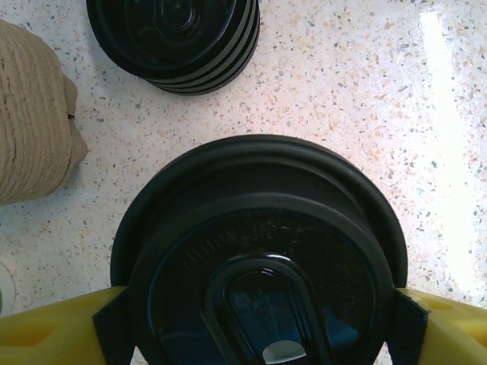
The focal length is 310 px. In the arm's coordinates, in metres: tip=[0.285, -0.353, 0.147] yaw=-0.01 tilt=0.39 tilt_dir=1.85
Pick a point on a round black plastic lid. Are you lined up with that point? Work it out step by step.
Round black plastic lid: at (257, 261)
Going straight down, the gripper lands at: (260, 303)
Error right in the image ≈ 0.000 m
Error up in the image ≈ 0.017 m
Image right, in the arm's axes = (cos(yaw), sin(yaw)) = (cos(-0.01), sin(-0.01)) = (1.000, -0.010)
Image up, in the arm's axes = (-sin(yaw), cos(yaw)) = (0.010, 1.000)
Move = error right · image right + error up · image up = 0.000 · (1.000, -0.010) + 0.017 · (0.010, 1.000) = (0.000, 0.017) m
Target = tip + move = (0.285, -0.353) + (0.000, 0.017) = (0.285, -0.336) m
Distance to move = √(0.000² + 0.017²) = 0.017 m
Lined up (within 0.02 m)? 0.017 < 0.02, so yes
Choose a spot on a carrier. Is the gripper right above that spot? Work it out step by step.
Carrier: at (32, 117)
Going straight down, the gripper lands at: (260, 303)
Error right in the image ≈ -0.126 m
Error up in the image ≈ 0.065 m
Image right, in the arm's axes = (cos(yaw), sin(yaw)) = (cos(-0.01), sin(-0.01)) = (1.000, -0.010)
Image up, in the arm's axes = (-sin(yaw), cos(yaw)) = (0.010, 1.000)
Move = error right · image right + error up · image up = -0.126 · (1.000, -0.010) + 0.065 · (0.010, 1.000) = (-0.125, 0.066) m
Target = tip + move = (0.285, -0.353) + (-0.125, 0.066) = (0.160, -0.287) m
Distance to move = √((-0.125)² + 0.066²) = 0.141 m
Lined up (within 0.02 m)? 0.141 ≥ 0.02, so no
